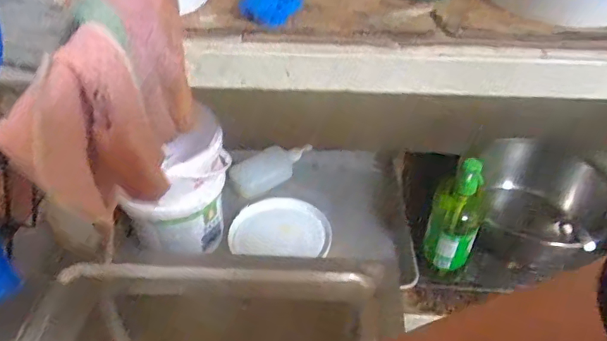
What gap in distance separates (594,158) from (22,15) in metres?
1.028

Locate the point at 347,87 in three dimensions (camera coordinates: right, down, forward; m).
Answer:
(0.053, -0.100, 0.604)

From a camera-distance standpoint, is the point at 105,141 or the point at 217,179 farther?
the point at 217,179

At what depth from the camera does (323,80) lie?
598 mm

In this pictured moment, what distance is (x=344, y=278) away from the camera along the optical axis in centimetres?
79.7

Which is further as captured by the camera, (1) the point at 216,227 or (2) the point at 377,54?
(1) the point at 216,227

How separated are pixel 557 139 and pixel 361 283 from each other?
542 millimetres

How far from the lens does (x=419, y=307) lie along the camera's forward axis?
0.945m

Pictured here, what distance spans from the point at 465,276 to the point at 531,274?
0.384 ft

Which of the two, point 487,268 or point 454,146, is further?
point 454,146

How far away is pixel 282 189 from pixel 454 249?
42.6 cm

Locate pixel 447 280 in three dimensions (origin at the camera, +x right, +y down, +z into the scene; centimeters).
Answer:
(27.0, 20.5, 93.5)

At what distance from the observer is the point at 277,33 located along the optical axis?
23.92 inches

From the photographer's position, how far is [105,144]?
0.306m

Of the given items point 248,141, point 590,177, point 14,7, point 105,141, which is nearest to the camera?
point 105,141

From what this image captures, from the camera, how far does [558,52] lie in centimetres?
57.8

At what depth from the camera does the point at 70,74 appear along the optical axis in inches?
10.98

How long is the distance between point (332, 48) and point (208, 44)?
0.486 feet

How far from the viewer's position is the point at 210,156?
2.898 ft

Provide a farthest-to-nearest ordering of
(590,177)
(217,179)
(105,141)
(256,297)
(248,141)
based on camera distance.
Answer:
(248,141) > (590,177) > (217,179) > (256,297) > (105,141)

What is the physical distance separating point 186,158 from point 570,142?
2.504ft

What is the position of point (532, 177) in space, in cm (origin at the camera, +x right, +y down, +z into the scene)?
(49.3, 1.4, 108.1)

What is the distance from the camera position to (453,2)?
2.093 feet
